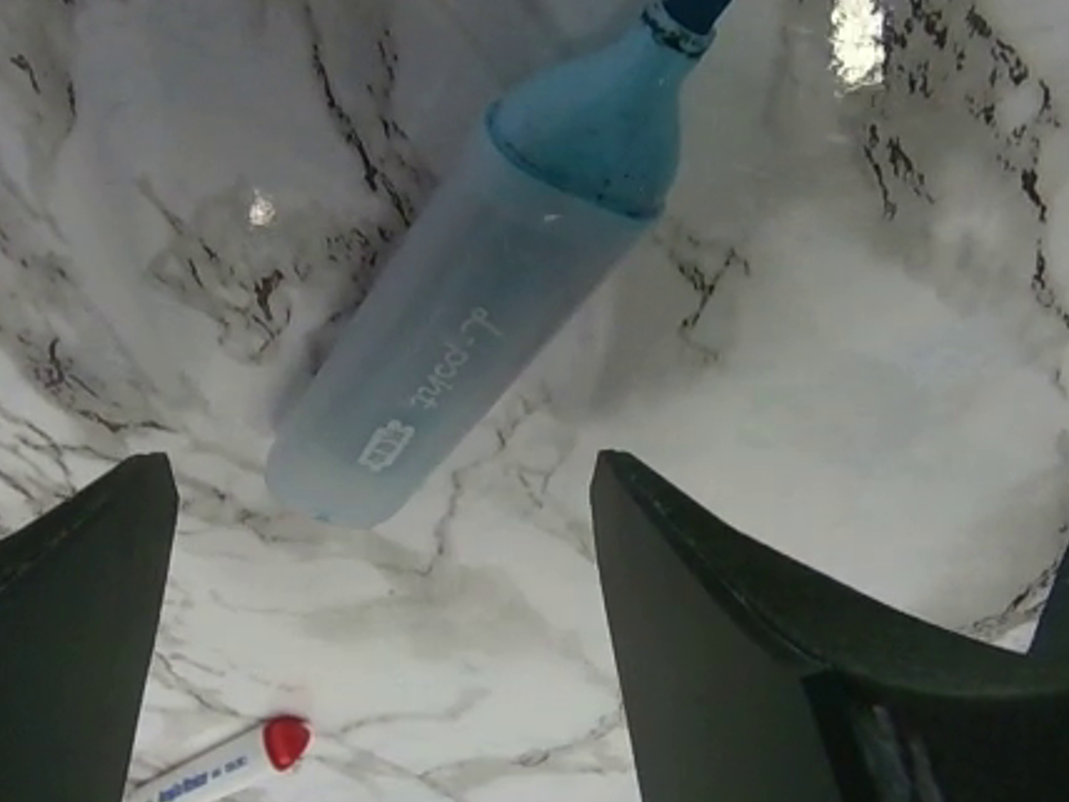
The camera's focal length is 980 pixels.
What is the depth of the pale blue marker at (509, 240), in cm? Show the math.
True span ≈ 2.2 cm
Opposite edges: (439, 192), (588, 296)
Span in pixels = √((588 − 439)² + (296 − 192)²) = 182 px
Distance = focal length × true span / span in pixels = 980 × 2.2 / 182 = 11.8 cm
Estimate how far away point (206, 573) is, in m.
0.203
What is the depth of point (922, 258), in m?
0.128
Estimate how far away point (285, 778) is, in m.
0.305
